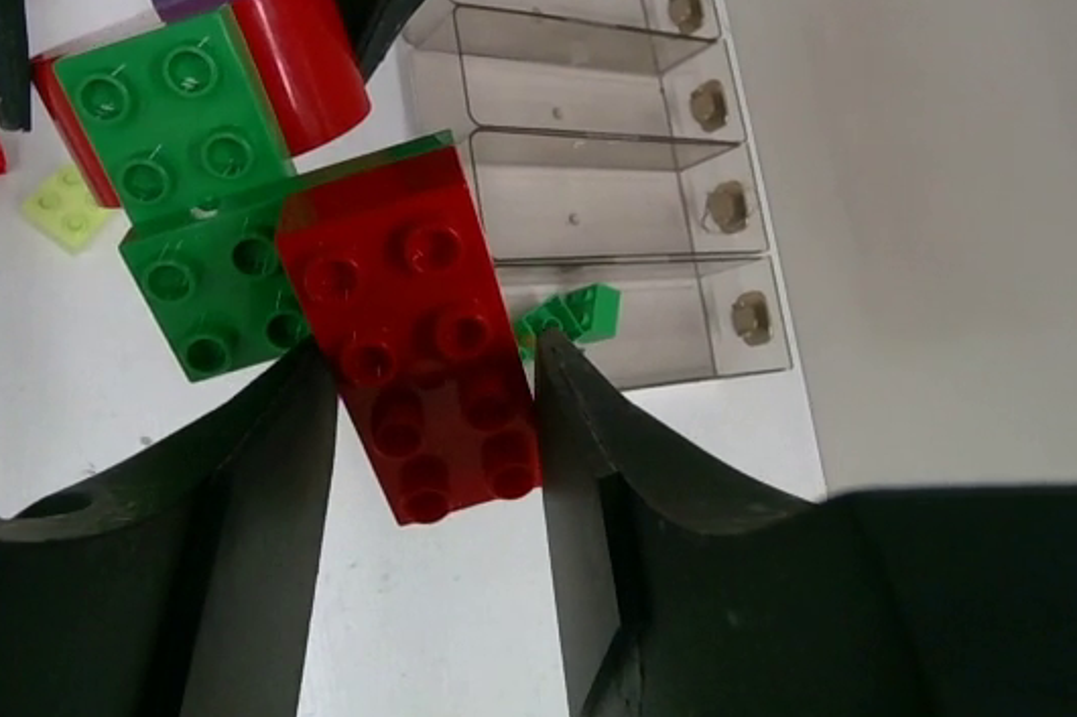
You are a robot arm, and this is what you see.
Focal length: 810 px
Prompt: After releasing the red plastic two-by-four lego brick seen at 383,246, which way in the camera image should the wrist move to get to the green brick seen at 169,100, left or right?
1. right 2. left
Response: 2

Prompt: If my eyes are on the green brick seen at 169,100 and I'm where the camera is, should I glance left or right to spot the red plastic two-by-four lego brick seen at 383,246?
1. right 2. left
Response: 1

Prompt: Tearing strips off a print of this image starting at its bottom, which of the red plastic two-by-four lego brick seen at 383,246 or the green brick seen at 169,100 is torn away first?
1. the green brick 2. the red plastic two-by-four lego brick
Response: 2

